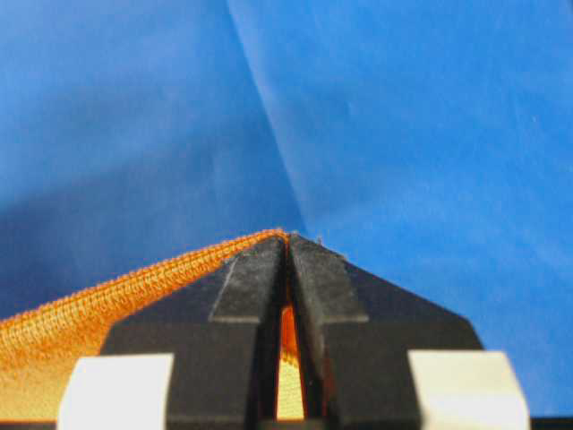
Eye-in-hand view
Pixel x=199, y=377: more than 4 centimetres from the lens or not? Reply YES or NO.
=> YES
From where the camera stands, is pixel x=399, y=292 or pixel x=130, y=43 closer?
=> It's pixel x=399, y=292.
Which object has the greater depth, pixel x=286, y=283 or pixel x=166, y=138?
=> I'd go with pixel x=166, y=138.
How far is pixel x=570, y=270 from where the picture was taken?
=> Depth: 28.8 centimetres.
